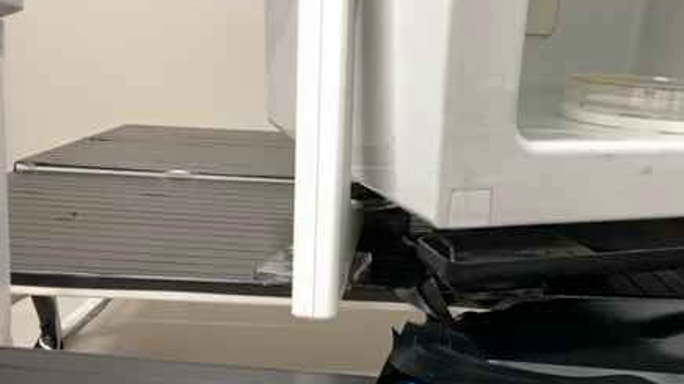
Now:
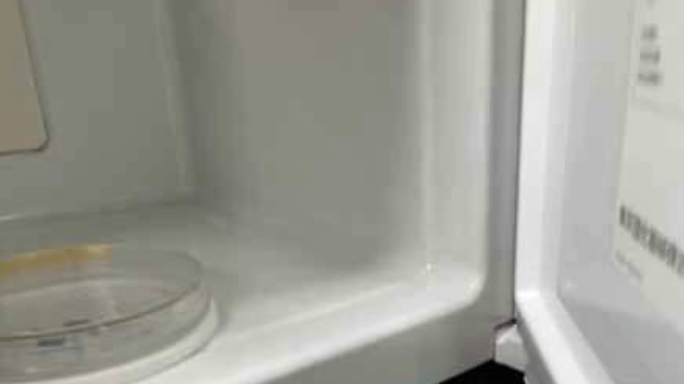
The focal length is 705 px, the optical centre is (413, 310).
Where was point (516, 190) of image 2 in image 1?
out of view
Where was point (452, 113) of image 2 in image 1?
out of view
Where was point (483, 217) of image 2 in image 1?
out of view
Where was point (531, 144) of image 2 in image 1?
out of view
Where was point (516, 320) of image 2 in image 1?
out of view
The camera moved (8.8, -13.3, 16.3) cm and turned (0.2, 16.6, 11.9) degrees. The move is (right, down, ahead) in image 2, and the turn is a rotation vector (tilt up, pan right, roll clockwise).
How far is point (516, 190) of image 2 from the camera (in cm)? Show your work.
In image 1: out of view, so can't triangulate
Depth ≈ 25.0 cm
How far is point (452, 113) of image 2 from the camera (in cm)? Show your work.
In image 1: out of view, so can't triangulate
Depth ≈ 25.1 cm
